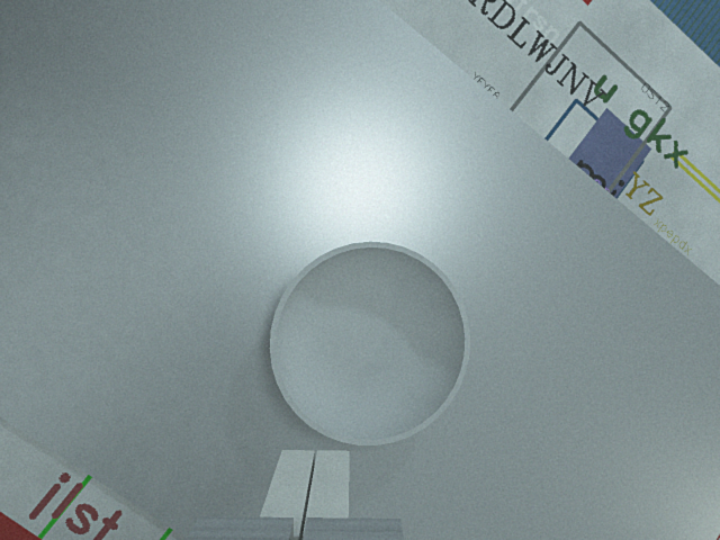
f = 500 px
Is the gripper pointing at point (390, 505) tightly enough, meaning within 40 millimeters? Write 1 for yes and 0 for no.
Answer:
0
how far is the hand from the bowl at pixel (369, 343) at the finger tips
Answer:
Roughly 130 millimeters
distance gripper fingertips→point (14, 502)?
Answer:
Roughly 202 millimeters
